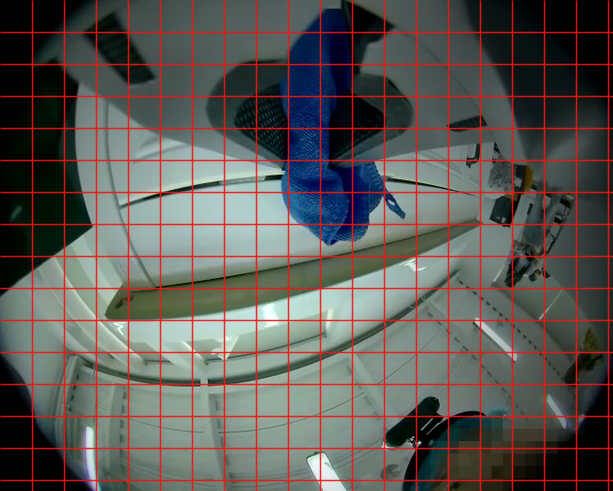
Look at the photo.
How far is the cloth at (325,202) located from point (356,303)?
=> Close to 55.6 inches.
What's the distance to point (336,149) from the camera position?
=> 3.2 inches or so.
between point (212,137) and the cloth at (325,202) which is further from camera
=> The cloth at (325,202) is deeper.
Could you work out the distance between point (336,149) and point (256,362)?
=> About 82.7 inches.
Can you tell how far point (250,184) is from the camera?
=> I'd say 4.3 inches.
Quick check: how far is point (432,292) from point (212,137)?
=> 145.9 inches or so.
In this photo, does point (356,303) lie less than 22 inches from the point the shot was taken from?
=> no
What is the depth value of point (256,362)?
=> Maybe 54.7 inches.
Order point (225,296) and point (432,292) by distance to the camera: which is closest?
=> Point (225,296) is nearer.
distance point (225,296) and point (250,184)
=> I'd say 4.1 inches.
